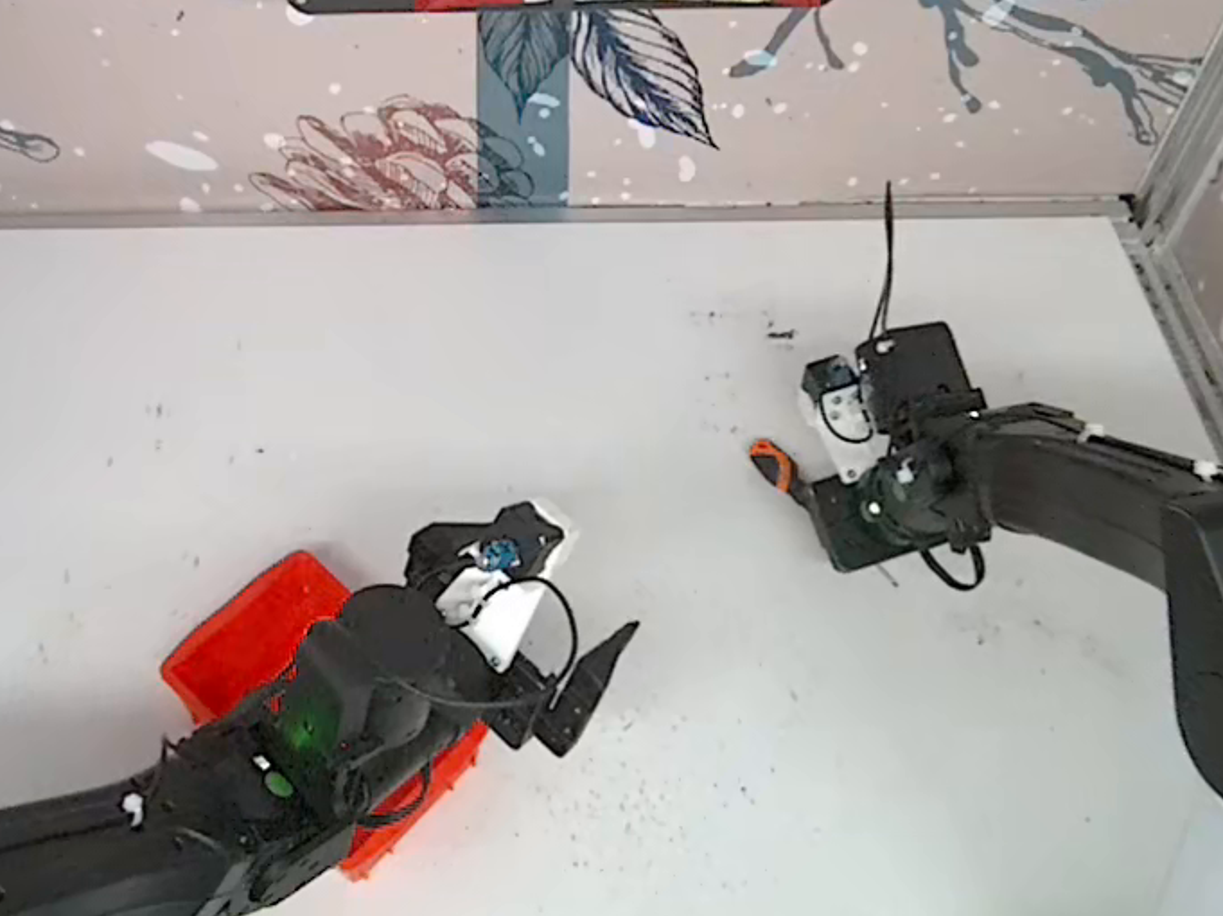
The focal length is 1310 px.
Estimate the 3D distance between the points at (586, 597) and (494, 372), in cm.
22.1
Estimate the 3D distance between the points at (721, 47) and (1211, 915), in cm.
77.1
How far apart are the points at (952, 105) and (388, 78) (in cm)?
51.8
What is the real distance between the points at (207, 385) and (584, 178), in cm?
40.4
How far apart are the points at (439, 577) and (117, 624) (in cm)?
34.3
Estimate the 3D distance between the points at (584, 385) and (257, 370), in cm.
28.0
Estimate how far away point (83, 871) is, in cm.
52.3
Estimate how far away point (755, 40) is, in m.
1.15
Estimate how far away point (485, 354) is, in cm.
114.2
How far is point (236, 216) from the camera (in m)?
1.27
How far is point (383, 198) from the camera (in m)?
1.27
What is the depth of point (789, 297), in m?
1.18
